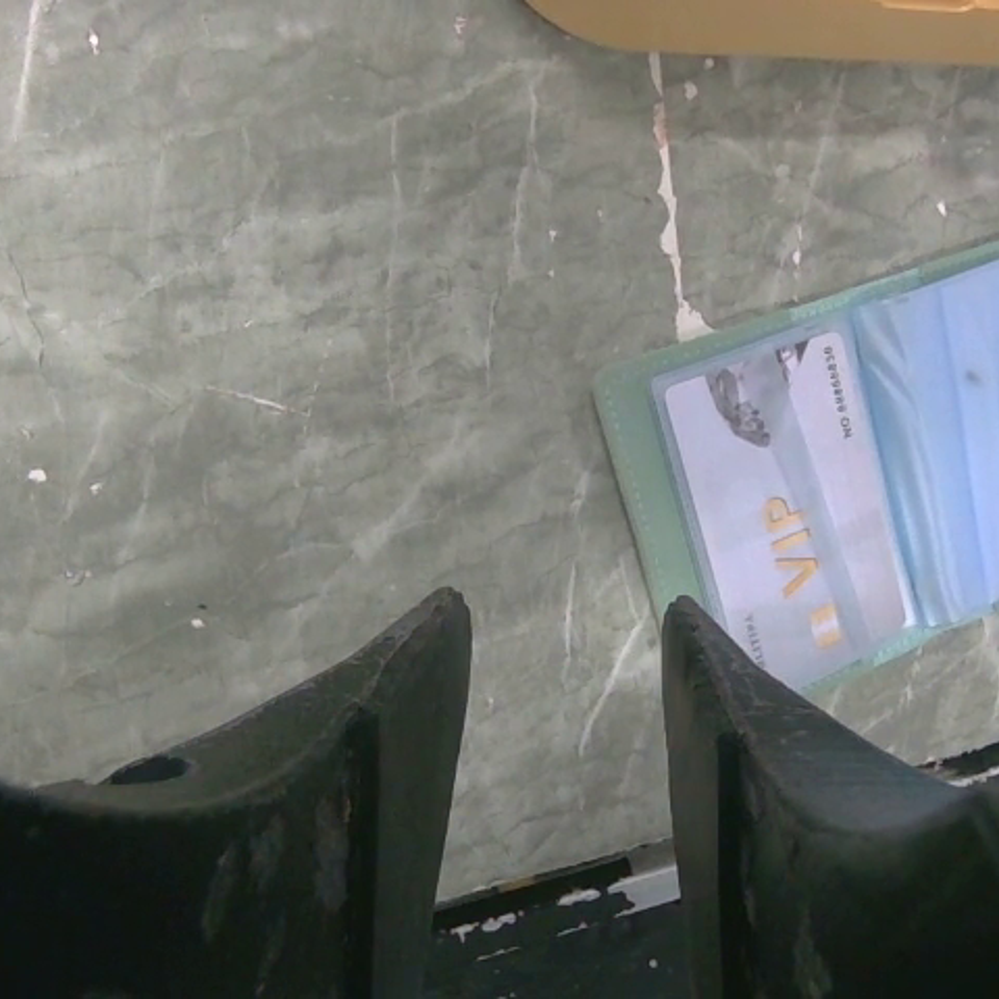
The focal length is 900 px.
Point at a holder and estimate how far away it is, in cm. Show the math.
Position in the image: (887, 469)
Opposite edges: (861, 285), (974, 618)
Size in pixels = sqrt((974 - 861)^2 + (618 - 285)^2) = 352 px
Real size: about 10.0 cm
Distance from the camera = focal length * real size / size in pixels = 900 * 10.0 / 352 = 25.6 cm
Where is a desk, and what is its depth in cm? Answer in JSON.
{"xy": [138, 313], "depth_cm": 18.9}
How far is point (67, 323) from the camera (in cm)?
18.5
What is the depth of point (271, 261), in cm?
19.7
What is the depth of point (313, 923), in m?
0.070
